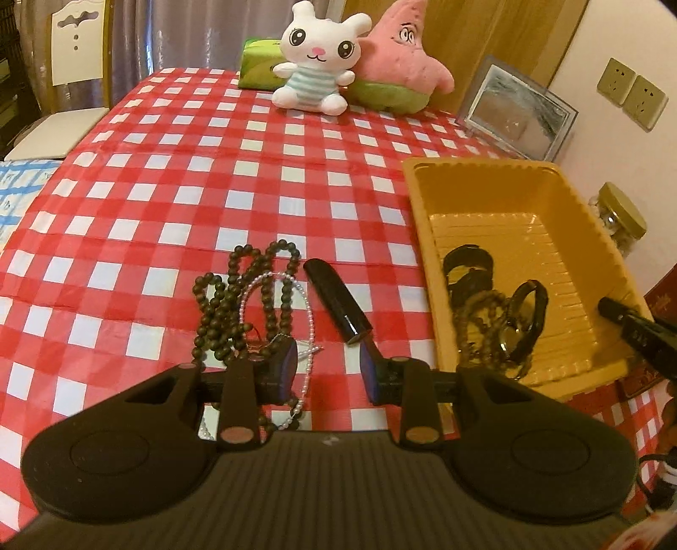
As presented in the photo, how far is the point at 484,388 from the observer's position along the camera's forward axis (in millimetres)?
80

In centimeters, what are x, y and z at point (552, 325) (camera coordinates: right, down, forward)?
(22.1, 5.7, 25.3)

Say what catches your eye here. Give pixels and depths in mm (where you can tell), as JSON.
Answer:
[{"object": "black tube", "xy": [337, 307], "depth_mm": 236}, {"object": "chair", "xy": [72, 64]}, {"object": "white bunny plush", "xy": [315, 59], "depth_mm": 382}, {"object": "yellow plastic tray", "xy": [593, 220], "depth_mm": 251}, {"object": "brown bead string", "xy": [478, 317]}, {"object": "pearl strand", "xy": [307, 309]}]

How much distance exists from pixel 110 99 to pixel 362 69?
1.195 metres

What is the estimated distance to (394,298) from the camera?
10.61 inches

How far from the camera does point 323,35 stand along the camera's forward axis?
1.176 feet

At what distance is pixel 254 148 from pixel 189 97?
0.626ft

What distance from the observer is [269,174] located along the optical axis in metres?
0.337

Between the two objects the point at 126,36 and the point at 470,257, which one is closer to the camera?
the point at 470,257

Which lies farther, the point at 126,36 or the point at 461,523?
the point at 126,36

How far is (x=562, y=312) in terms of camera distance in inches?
10.23

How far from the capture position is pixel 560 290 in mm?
277

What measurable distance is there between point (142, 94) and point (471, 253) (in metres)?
0.548

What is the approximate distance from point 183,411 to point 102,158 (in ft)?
1.225

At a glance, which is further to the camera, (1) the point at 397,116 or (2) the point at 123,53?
(2) the point at 123,53

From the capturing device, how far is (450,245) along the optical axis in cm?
32.6

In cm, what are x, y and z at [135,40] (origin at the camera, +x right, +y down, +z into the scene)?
(-89.8, -104.8, 95.5)

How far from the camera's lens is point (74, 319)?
0.602ft
